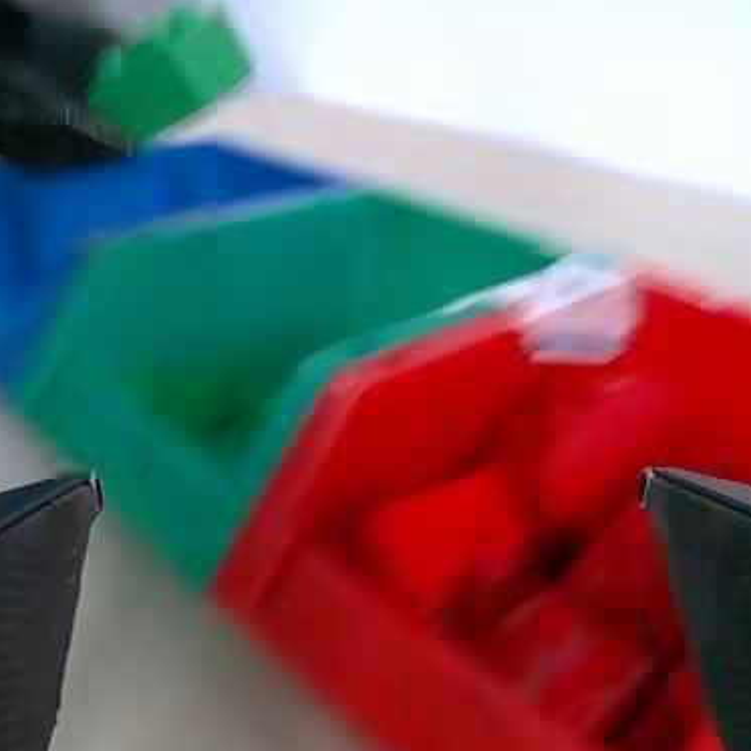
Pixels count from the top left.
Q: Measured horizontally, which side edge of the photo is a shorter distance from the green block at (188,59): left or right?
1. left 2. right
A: 1.
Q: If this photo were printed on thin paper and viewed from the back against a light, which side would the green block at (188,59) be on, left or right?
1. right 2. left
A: 1.
